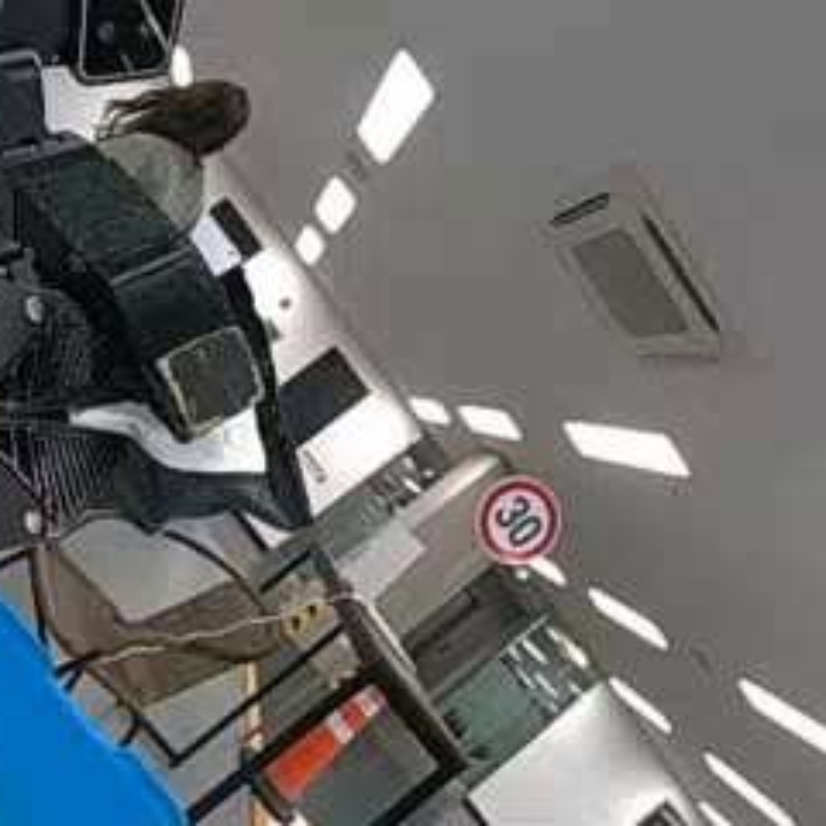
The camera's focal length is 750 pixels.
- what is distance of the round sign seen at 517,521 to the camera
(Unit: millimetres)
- Close to 3804 millimetres.
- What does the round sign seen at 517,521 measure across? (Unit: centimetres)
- About 41.6 centimetres.
